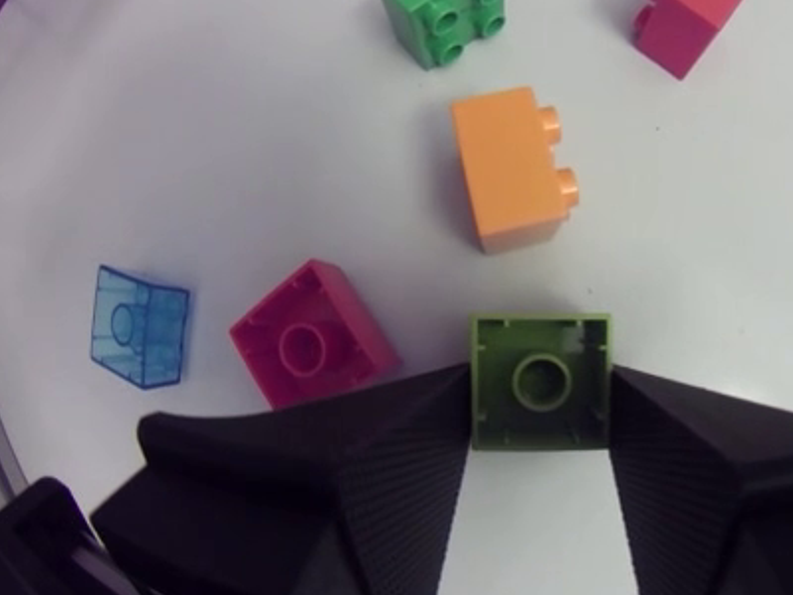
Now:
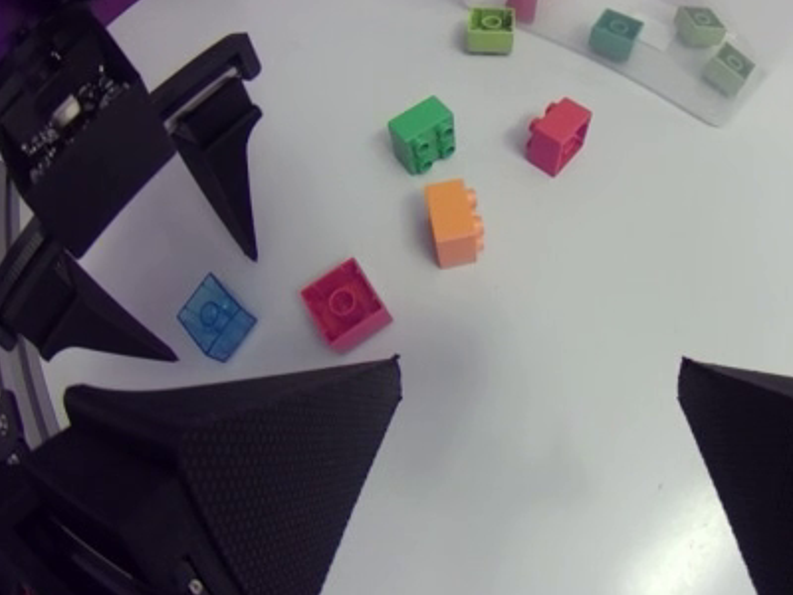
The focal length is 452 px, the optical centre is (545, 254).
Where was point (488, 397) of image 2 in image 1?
[572, 481]
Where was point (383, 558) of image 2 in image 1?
out of view
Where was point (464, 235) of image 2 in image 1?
[538, 219]
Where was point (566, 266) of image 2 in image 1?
[706, 249]
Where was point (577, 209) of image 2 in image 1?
[723, 141]
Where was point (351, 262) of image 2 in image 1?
[311, 271]
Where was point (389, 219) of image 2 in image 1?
[387, 154]
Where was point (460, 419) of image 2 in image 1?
[526, 513]
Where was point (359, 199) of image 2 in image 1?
[334, 119]
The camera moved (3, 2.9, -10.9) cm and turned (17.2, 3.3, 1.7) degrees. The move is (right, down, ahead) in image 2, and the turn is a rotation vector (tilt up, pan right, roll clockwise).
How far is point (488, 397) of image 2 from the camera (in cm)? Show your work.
Same point in image 1: (572, 481)
Lens distortion: too large to triangulate
Depth by eye ≈ 20.3 cm
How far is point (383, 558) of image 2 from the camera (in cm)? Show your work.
Same point in image 1: out of view, so can't triangulate
Depth by eye ≈ 16.3 cm
